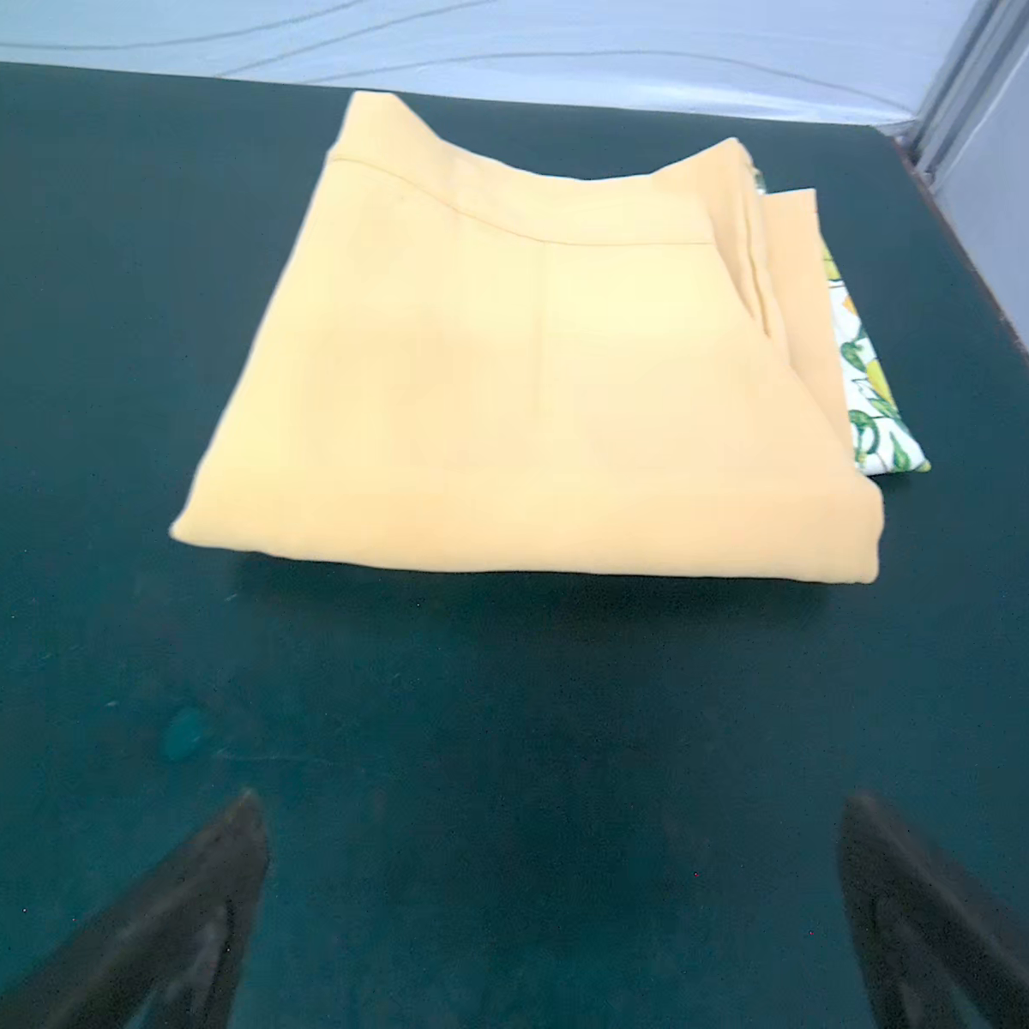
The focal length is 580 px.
In this picture, how far from the camera is the mustard cloth at pixel column 539, row 380 (centimetres)? Round it. Answer in a sentence. -> The camera is 22 centimetres from the mustard cloth at pixel column 539, row 380.
How much is the width of the mustard cloth at pixel column 539, row 380 (centimetres)? Round it. Tell me briefly. -> 24 centimetres
